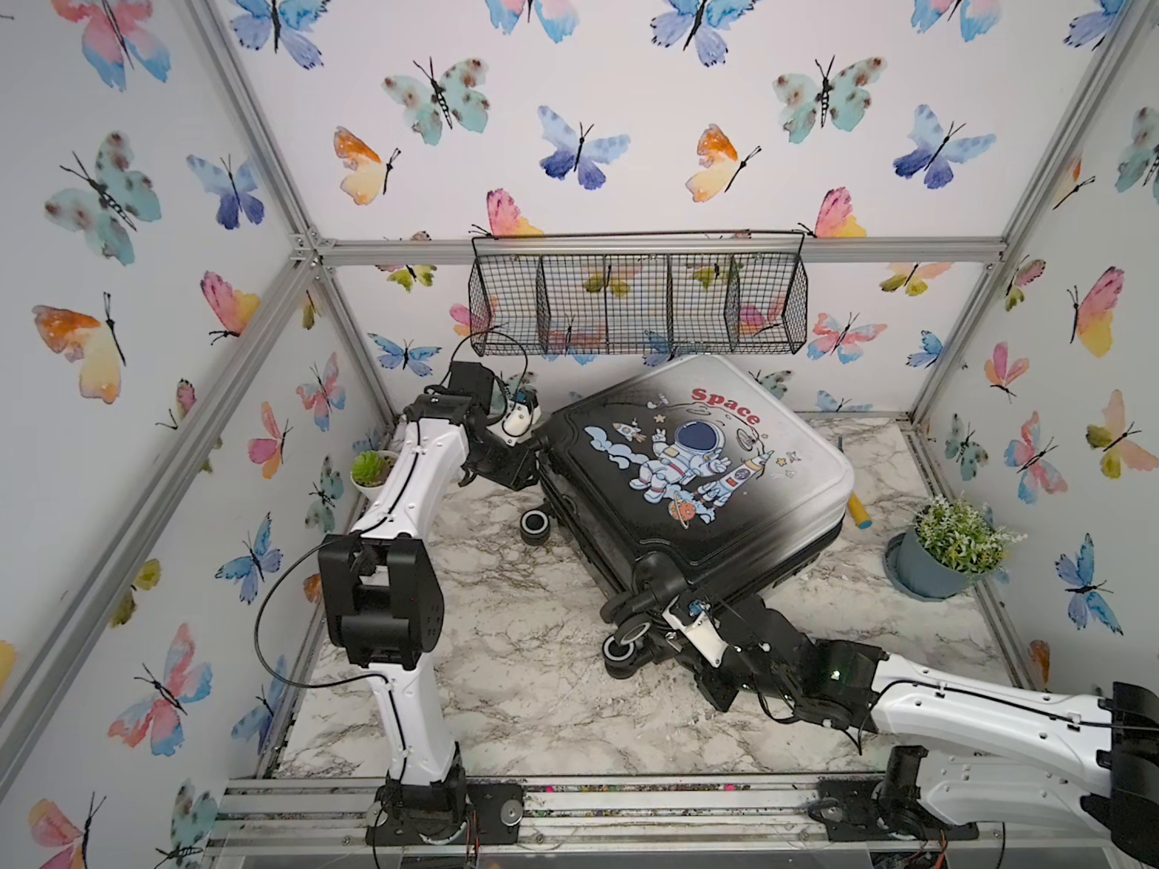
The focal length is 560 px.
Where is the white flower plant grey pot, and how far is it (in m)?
(953, 543), 0.846 m
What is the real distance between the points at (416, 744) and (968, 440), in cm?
109.7
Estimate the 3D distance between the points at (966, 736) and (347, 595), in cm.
57.5
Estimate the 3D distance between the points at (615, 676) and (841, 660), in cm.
39.4
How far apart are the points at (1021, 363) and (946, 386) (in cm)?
22.5
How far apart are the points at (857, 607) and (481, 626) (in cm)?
63.8
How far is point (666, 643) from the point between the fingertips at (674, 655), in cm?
2.2
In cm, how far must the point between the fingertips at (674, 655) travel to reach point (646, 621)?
9.3
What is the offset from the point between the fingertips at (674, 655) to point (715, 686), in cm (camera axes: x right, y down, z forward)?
4.1, 0.5, -9.7
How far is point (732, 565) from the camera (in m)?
0.747
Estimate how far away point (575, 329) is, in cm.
112.9
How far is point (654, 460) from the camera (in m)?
0.852
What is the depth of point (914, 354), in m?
1.149
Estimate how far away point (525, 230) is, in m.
0.949
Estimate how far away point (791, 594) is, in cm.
96.6
